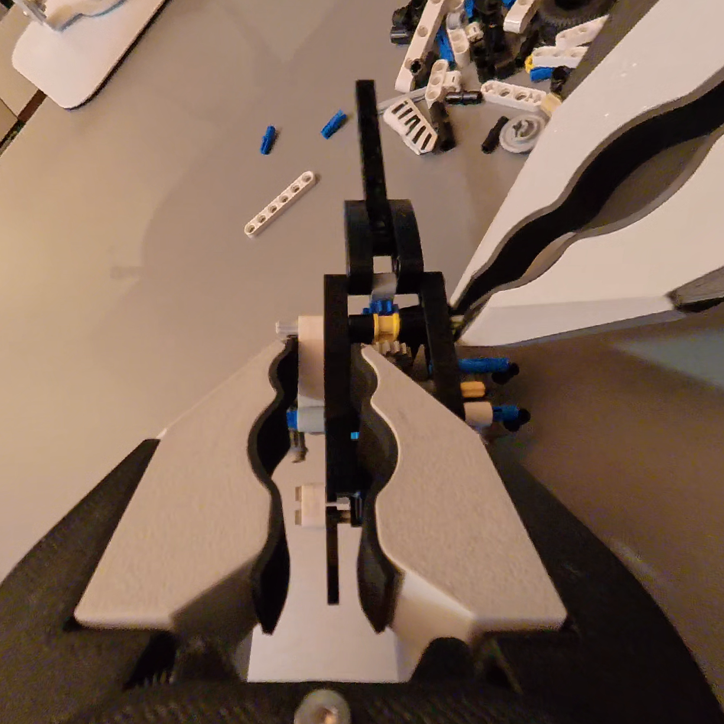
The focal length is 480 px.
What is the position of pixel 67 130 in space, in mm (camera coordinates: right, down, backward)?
(-233, -180, -374)

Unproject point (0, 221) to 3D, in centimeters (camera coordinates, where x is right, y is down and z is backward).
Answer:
(-28.8, -11.0, -37.0)

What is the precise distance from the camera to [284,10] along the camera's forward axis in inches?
12.53

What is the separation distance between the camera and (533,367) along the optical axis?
18.9 cm

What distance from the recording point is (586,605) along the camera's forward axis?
0.214 feet

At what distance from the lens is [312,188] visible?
0.856ft

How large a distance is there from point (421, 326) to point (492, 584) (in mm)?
98

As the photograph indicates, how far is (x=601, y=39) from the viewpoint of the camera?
0.123m

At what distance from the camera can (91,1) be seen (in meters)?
0.402

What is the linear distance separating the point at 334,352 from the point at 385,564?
0.271 feet

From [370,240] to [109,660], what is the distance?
13.6 cm

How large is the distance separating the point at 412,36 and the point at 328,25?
68 millimetres

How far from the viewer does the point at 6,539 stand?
0.258 m

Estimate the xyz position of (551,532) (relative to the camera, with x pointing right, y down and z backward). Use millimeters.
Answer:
(30, 28, -77)

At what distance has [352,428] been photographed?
137 millimetres

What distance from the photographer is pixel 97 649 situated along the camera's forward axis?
5.6 centimetres
